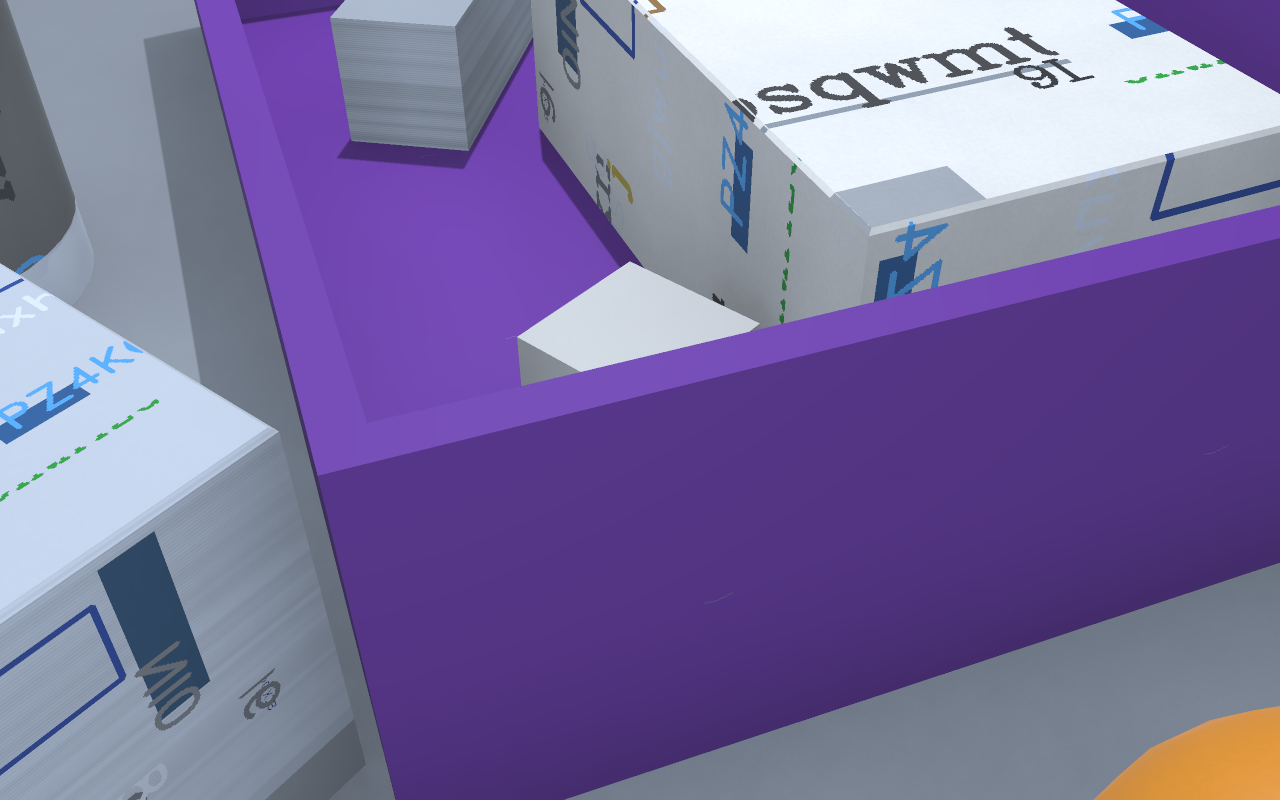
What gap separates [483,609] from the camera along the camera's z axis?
6.06 inches

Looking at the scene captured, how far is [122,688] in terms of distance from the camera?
0.466 feet

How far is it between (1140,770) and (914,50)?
142 mm

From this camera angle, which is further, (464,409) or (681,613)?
(681,613)

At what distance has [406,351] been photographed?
264mm

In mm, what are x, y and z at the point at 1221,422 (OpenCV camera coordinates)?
(87, 3, 187)

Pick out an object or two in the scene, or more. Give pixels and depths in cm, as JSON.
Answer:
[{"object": "block", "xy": [426, 66], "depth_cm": 31.4}]

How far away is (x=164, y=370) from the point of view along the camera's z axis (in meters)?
0.154

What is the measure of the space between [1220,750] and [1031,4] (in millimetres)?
165

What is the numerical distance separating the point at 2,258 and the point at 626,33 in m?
0.137

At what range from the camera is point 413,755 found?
0.167m

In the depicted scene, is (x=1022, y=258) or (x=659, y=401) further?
(x=1022, y=258)

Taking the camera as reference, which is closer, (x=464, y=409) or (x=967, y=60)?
(x=464, y=409)

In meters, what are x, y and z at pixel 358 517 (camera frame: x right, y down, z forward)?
(-0.031, 0.013, 0.137)

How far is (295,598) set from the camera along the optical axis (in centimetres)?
16.1

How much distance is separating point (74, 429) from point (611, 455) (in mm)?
62

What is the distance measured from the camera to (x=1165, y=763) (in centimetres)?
13.2

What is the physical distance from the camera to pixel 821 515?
0.546 ft
